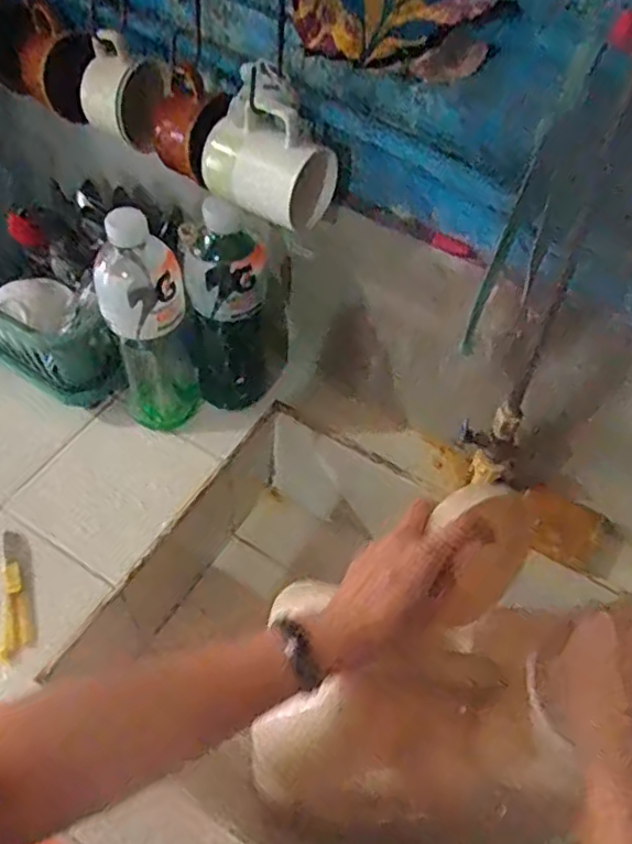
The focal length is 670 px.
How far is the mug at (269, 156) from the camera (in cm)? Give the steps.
Endpoints: (274, 67), (213, 195)
True size ≈ 13.3 cm
Apparent size = sqrt((274 - 213)^2 + (195 - 67)^2) = 142 px
Depth = focal length * true size / apparent size = 670 * 13.3 / 142 = 62.8 cm
